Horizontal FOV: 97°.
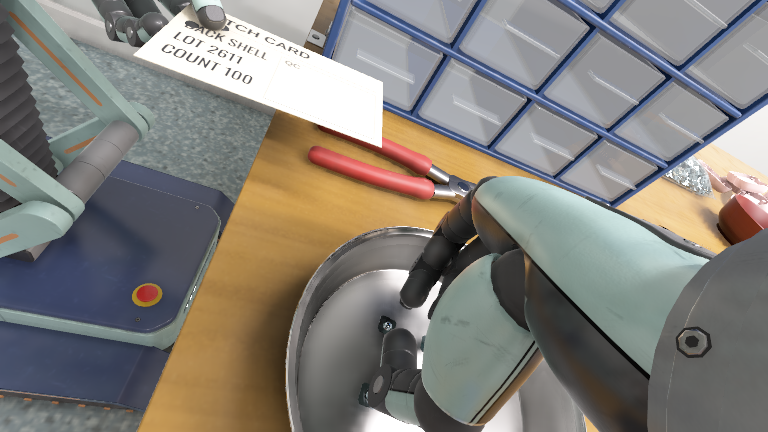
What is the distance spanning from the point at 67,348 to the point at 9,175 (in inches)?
14.23

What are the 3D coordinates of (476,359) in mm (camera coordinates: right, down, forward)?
(23, 36, 86)

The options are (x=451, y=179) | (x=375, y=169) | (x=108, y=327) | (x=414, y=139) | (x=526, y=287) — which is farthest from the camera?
(x=108, y=327)

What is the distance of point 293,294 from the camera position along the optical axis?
185mm

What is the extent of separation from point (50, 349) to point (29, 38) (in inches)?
19.62

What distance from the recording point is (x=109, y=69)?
46.84 inches

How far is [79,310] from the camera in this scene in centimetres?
59.1

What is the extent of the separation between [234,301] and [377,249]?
0.253ft

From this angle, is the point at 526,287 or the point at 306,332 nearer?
the point at 526,287

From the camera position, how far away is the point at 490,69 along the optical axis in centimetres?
31.4

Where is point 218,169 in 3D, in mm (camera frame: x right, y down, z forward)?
(-549, -154, 1137)

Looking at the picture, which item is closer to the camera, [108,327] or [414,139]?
[414,139]

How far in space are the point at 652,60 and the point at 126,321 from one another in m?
0.83

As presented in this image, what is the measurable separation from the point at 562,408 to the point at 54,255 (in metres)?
0.82

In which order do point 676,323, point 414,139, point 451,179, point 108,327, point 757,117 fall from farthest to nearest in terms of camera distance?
point 757,117 > point 108,327 > point 414,139 > point 451,179 > point 676,323

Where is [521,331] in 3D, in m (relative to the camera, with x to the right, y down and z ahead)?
(0.033, 0.027, 0.081)

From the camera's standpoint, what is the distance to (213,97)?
132.9 centimetres

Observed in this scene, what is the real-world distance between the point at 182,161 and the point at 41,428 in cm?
73.3

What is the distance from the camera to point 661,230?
0.235ft

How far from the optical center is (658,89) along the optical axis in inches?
12.65

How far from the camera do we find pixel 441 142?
0.35 m

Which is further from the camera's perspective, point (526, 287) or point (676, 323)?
point (526, 287)

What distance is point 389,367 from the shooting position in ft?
0.44
